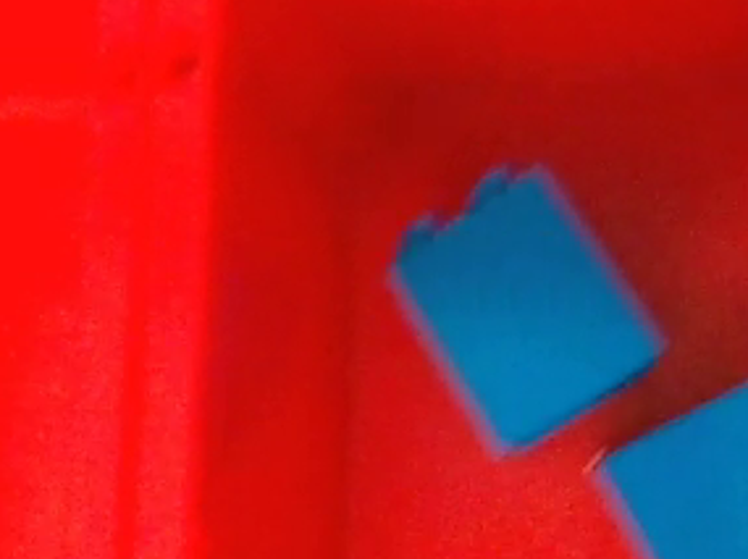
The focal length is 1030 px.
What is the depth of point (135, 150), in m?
0.150
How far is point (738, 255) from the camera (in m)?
0.197
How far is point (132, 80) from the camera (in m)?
0.152
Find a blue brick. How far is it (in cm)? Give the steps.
Location: (523, 308)
Edges: (460, 215), (587, 405)
Size in pixels = sqrt((587 - 460)^2 + (405 - 215)^2) = 229 px
True size ≈ 3.9 cm
Distance = focal length * true size / size in pixels = 1030 * 3.9 / 229 = 17.5 cm
